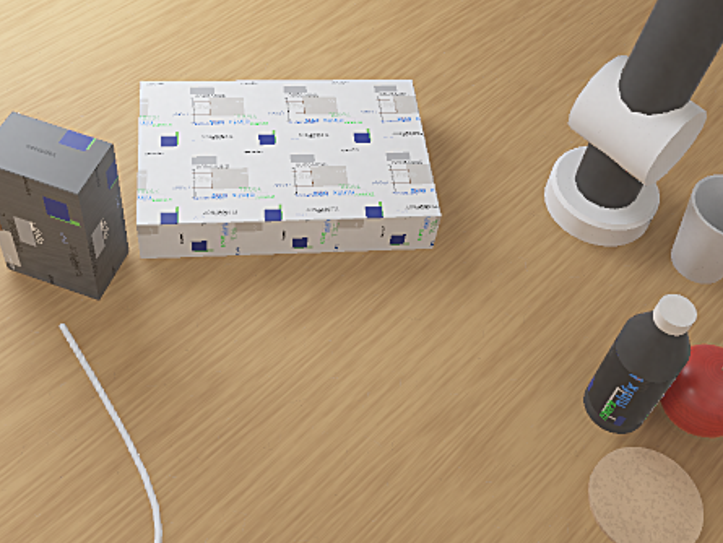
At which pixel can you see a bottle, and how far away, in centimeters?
[640,366], 77.8 centimeters

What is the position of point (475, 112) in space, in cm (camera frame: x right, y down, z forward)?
(12.8, -17.9, 107.9)

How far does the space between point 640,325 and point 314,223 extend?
0.310 meters

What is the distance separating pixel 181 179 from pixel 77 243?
0.132 m

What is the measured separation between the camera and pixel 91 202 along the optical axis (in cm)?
79.4

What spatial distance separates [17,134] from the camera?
792 millimetres

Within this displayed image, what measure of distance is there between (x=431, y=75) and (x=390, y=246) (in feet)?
0.856

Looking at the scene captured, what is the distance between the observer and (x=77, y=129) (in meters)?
1.005

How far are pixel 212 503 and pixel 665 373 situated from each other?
379 millimetres

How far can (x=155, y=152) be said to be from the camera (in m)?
0.928

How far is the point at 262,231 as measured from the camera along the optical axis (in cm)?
90.6

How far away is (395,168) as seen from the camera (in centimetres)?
94.8

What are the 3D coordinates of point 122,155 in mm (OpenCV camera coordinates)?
(-247, -120, 991)

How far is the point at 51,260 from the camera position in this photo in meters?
0.859

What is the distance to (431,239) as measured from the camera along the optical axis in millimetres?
949

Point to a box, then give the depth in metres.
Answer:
[54,204], 0.784 metres

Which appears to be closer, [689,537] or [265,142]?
[689,537]

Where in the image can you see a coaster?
[645, 503]
